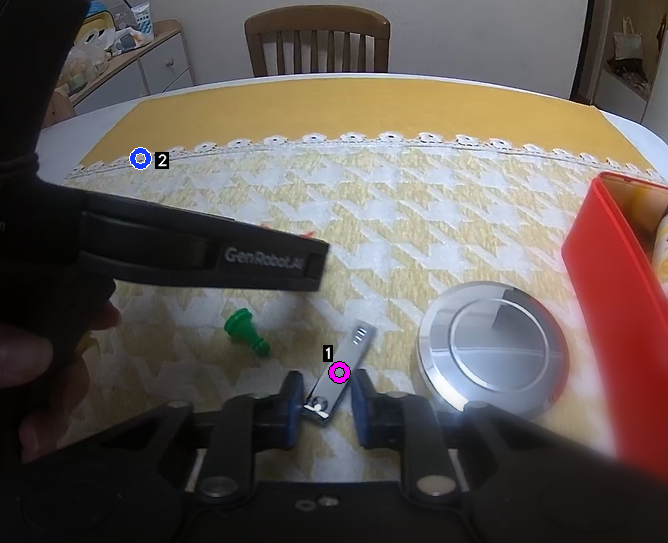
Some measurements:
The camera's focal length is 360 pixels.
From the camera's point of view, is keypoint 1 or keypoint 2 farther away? keypoint 2
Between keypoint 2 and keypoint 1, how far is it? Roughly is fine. ~308 millimeters
